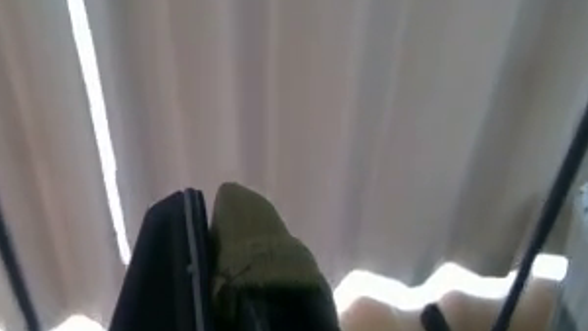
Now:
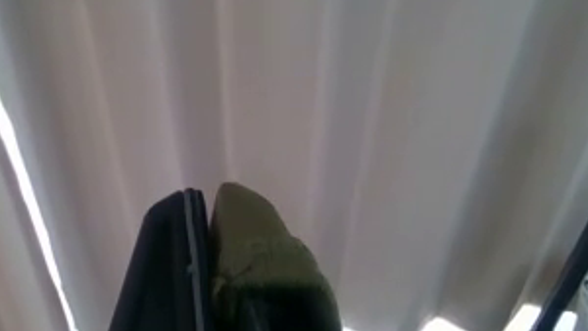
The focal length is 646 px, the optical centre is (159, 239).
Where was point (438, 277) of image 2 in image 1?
[450, 212]
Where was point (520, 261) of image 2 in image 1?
[525, 201]
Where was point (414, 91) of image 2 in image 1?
[432, 32]
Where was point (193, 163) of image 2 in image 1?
[242, 95]
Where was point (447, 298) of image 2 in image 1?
[458, 242]
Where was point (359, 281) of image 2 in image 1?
[380, 217]
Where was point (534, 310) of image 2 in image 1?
hidden
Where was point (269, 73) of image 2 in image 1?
[310, 13]
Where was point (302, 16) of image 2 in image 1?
out of view
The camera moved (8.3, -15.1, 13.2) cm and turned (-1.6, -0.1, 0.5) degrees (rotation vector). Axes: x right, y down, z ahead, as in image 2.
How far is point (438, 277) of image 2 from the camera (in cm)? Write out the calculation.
Match in image 1: (450, 212)
Lens distortion: small
Corrected for the turn = (450, 212) rotated by (1.6, 0.1, -0.5) degrees = (452, 191)
Disparity in y = 191 - 277 = -86 px
Pixels from centre = 191 - 239 = -48 px
Depth = (focal length * move down - pixels from centre * move ahead) / disparity = (646 * (-15.1) - (-48) * 13.2) / (-86) = (-9754.6 - (-633.6)) / (-86) = -9121 / (-86) = 106.1 cm
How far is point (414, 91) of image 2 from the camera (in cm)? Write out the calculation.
Match in image 1: (432, 32)
Lens distortion: small
Corrected for the turn = (432, 32) rotated by (1.6, 0.1, -0.5) degrees = (434, 9)
Disparity in y = 9 - 91 = -82 px
Pixels from centre = 9 - 239 = -230 px
Depth = (focal length * move down - pixels from centre * move ahead) / disparity = (646 * (-15.1) - (-230) * 13.2) / (-82) = (-9754.6 - (-3036)) / (-82) = -6718.6 / (-82) = 81.9 cm
